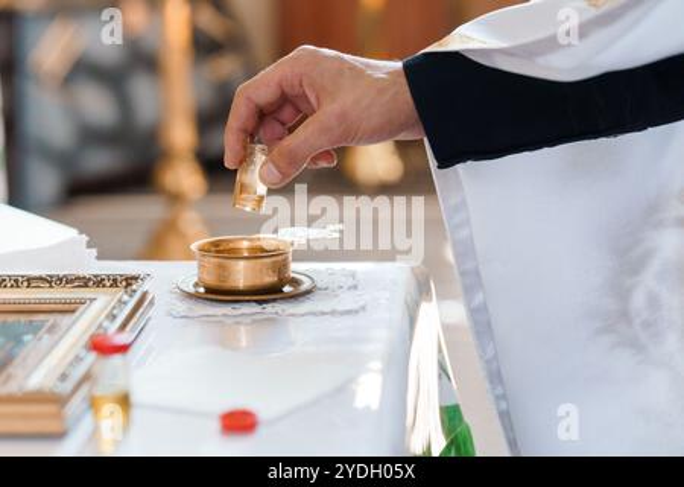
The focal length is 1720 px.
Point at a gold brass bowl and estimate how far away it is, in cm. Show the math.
Pixel: (243, 264)
Endpoints: (198, 264), (291, 264)
Size in pixels = 291 − 198 = 93 px
Actual size ≈ 7.1 cm
Depth = focal length × actual size ÷ size in pixels = 1720 × 7.1 ÷ 93 = 131.3 cm
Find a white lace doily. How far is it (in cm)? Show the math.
Pixel: (309, 305)
Endpoints: (169, 312), (364, 292)
Size in pixels = √((364 − 169)² + (312 − 292)²) = 196 px
Actual size ≈ 15.0 cm
Depth = focal length × actual size ÷ size in pixels = 1720 × 15.0 ÷ 196 = 131.6 cm
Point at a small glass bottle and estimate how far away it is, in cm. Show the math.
Pixel: (110, 390)
Endpoints: (108, 454), (111, 335)
Size in pixels = √((111 − 108)² + (454 − 335)²) = 119 px
Actual size ≈ 7.5 cm
Depth = focal length × actual size ÷ size in pixels = 1720 × 7.5 ÷ 119 = 108.4 cm
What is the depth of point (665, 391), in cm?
140.3
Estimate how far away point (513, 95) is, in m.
1.346
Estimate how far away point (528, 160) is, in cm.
140.8
